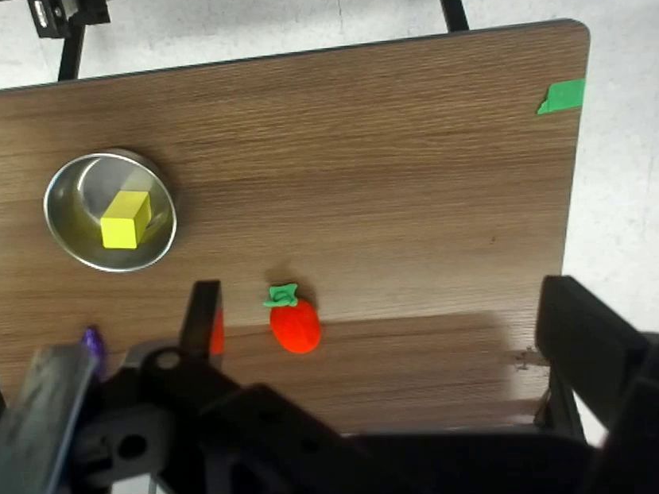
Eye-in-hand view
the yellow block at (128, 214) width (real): 4.4cm.
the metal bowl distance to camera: 55.9cm.
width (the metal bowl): 11.6cm.
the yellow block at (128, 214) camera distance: 52.7cm.
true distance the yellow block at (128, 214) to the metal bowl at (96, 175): 6.3cm.
